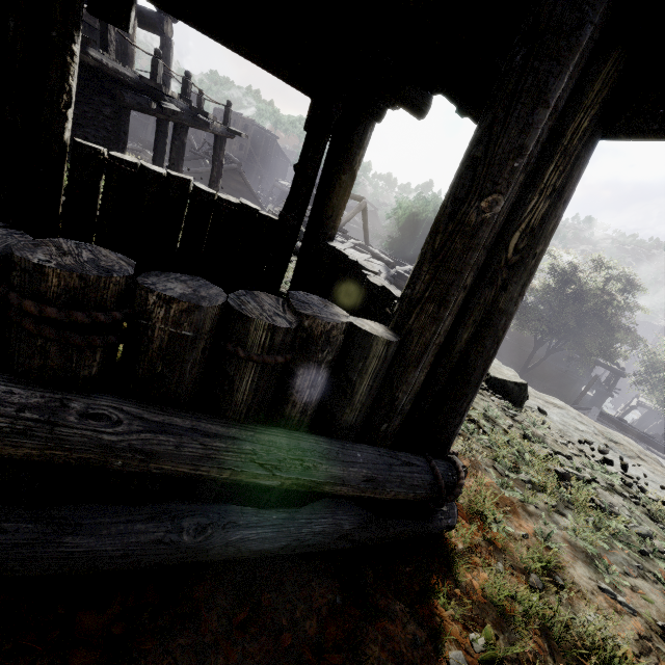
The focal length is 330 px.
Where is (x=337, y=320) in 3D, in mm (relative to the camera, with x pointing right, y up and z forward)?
(19, 49, 1351)

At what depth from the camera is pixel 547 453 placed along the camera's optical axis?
3.67m

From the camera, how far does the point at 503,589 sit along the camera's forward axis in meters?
1.89

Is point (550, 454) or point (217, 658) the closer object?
point (217, 658)

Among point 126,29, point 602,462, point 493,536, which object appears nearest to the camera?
point 493,536

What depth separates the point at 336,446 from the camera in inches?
57.5

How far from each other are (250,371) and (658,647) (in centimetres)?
297

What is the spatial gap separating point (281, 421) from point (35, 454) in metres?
0.81

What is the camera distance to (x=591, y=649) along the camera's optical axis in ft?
5.67

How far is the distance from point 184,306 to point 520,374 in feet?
117

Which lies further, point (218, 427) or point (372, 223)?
point (372, 223)

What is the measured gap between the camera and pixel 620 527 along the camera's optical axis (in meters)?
3.04

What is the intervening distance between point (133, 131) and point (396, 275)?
44.0 metres

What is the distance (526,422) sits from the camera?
4.59 m

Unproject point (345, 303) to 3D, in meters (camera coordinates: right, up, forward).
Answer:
(0.14, 0.31, 3.56)

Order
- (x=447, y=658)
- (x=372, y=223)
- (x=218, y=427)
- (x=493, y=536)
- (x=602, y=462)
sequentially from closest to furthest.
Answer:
(x=218, y=427) < (x=447, y=658) < (x=493, y=536) < (x=602, y=462) < (x=372, y=223)

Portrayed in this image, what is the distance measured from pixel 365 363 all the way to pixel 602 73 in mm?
1548

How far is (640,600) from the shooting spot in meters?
2.31

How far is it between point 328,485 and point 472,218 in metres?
1.30

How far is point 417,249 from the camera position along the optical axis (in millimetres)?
35594

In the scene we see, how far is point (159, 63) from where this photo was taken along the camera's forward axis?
8.23 meters

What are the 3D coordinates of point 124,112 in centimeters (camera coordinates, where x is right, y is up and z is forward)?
(-648, 684, 1034)

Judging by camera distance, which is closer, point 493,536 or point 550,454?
point 493,536
